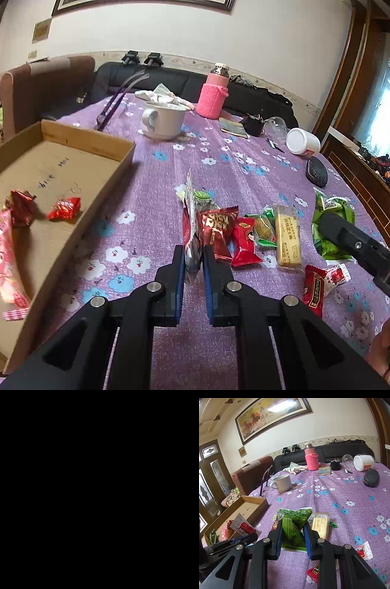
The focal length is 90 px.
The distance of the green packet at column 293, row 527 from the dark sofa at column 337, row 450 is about 152.7cm.
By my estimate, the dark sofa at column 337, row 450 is 123.6cm from the camera.
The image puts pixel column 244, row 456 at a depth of 220.0cm.
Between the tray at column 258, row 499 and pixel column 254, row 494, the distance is 16.7cm.
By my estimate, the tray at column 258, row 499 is 37.2cm from the camera.
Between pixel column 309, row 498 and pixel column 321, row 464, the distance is 39.2cm.
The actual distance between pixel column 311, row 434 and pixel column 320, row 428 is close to 23.2cm.
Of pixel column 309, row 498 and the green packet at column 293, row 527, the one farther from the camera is pixel column 309, row 498.
